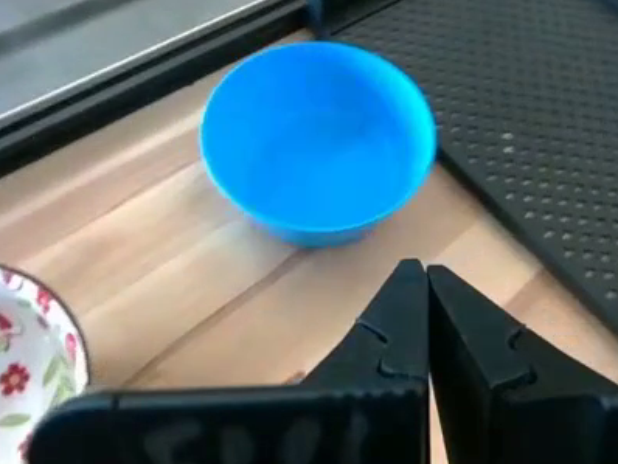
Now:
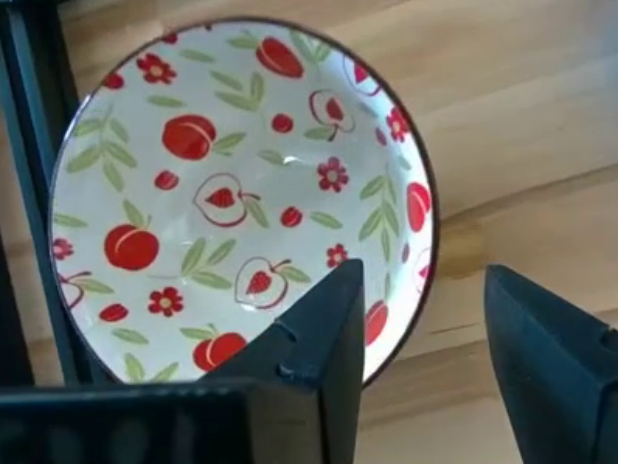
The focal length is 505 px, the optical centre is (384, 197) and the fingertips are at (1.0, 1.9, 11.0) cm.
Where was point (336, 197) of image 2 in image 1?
[21, 397]
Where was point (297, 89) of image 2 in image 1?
out of view
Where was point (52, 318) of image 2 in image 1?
out of view
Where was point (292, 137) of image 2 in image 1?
out of view
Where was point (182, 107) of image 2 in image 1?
out of view
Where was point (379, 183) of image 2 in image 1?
[58, 365]
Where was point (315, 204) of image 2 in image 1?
[1, 411]
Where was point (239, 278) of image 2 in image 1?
out of view
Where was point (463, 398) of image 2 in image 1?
out of view
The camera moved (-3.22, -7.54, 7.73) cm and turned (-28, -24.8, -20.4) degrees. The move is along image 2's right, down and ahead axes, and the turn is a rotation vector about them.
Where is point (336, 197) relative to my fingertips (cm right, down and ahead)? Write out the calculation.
Same point in image 1: (21, 397)
Lens distortion: small
Corrected for the turn = (21, 397) rotated by (28, 24.8, 20.4) degrees = (292, 53)
Parallax in y = 53 - 197 = -144 px
Pixels from centre = 53 - 197 = -144 px
Depth = (focal length × move down - pixels from centre × move ahead) / parallax = (505 × (-7.54) - (-144) × 7.73) / (-144) = (-3807.7 - (-1113.12)) / (-144) = -2694.58 / (-144) = 18.7 cm
Right of the camera = (x - centre x) × depth / focal length = (336 - 384) × 18.7 / 505 = -1.8 cm
Down from the camera = (y - centre y) × depth / focal length = (197 - 197) × 18.7 / 505 = 0.0 cm
From the fingertips = (right, down, depth) - fingertips = (-1.8, 0.0, 18.7) - (1.0, 1.9, 11.0) = (-2.8, -1.9, 7.7) cm
Between the fingers? no
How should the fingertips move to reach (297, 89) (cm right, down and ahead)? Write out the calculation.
Same point in image 1: out of view, so can't triangulate
Depth ≈ 17.0 cm
Right of the camera = (x - centre x) × depth / focal length = (297 - 384) × 17.0 / 505 = -2.9 cm
Down from the camera = (y - centre y) × depth / focal length = (89 - 197) × 17.0 / 505 = -3.6 cm
From the fingertips = (right, down, depth) - fingertips = (-2.9, -3.6, 17.0) - (1.0, 1.9, 11.0) = (-3.9, -5.5, 6.0) cm
Between the fingers? no
